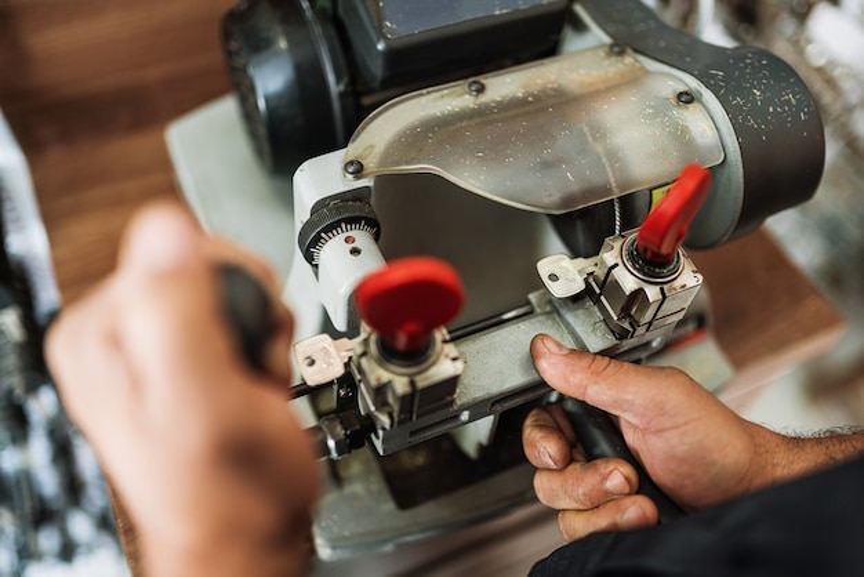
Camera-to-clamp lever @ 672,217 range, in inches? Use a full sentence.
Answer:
Along the camera's viewing axis, the clamp lever @ 672,217 is 20.0in out.
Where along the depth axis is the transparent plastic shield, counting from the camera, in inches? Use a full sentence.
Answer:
The camera is separated from the transparent plastic shield by 22.9in.
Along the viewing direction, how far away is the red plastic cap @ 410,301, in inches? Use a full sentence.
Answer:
In this image, the depth of the red plastic cap @ 410,301 is roughly 17.9in.
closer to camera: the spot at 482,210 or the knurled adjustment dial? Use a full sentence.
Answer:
Between the spot at 482,210 and the knurled adjustment dial, the one more in the foreground is the knurled adjustment dial.
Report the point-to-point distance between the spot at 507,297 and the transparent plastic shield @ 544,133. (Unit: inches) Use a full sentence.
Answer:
The distance of the spot at 507,297 from the transparent plastic shield @ 544,133 is about 4.4in.
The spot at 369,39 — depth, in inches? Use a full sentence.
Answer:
From the lens, the spot at 369,39 is about 23.9in away.
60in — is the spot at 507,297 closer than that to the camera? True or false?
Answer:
True.
